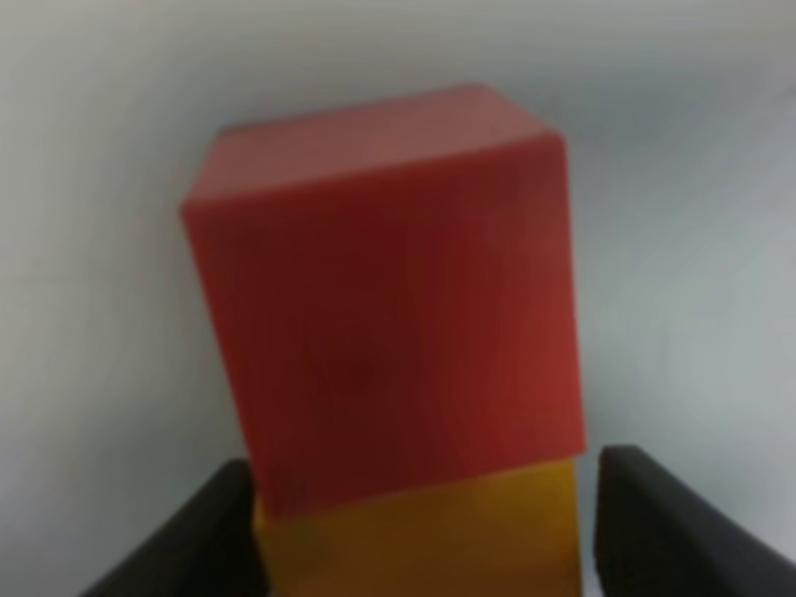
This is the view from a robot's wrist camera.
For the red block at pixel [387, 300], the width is 4.2 centimeters.
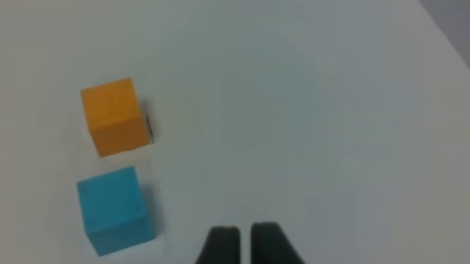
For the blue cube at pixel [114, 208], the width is 4.2 centimeters.
